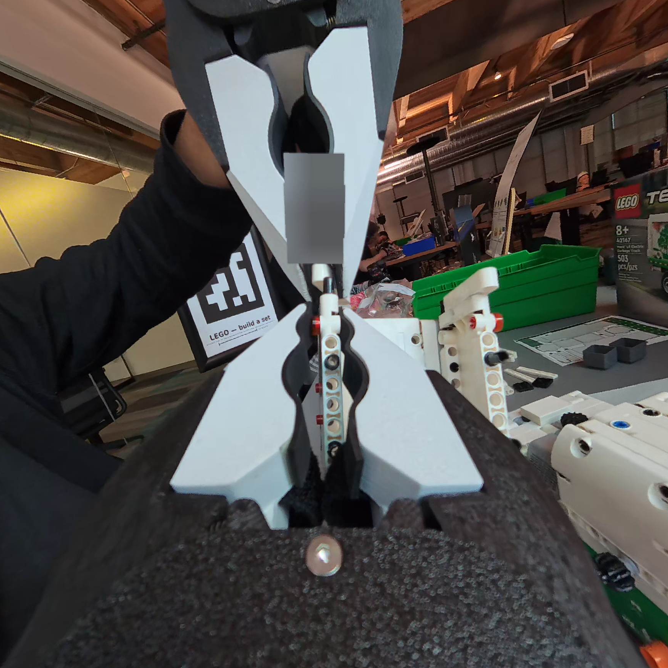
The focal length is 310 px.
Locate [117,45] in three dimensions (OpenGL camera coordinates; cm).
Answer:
(-172.9, 229.2, -249.8)

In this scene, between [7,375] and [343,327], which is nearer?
[343,327]

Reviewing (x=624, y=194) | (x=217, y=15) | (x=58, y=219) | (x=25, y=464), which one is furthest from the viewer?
(x=58, y=219)

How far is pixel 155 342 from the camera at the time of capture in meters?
4.359

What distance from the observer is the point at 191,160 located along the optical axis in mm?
237

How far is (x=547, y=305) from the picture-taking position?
20.53 inches

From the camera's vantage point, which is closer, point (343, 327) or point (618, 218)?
point (343, 327)

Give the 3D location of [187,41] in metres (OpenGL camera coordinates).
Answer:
(-0.058, 0.115, -0.124)

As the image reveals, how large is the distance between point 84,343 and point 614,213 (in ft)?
2.335

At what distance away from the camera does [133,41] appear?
247.9cm

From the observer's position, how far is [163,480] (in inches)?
2.49

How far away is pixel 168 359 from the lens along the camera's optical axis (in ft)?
14.941

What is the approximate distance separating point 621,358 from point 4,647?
632 mm

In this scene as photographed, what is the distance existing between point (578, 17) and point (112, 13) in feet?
13.950

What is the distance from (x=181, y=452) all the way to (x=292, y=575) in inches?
1.49

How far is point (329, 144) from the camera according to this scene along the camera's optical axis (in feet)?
0.421

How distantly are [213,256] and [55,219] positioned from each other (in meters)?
2.089

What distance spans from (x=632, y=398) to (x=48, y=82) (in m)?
3.113

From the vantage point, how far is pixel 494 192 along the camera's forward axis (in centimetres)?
470.9

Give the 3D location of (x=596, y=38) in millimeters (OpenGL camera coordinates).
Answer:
(4100, 4607, -5035)

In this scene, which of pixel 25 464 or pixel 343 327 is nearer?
pixel 343 327

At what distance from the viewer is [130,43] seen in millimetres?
2494

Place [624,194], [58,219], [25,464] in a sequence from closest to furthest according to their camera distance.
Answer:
[25,464]
[624,194]
[58,219]
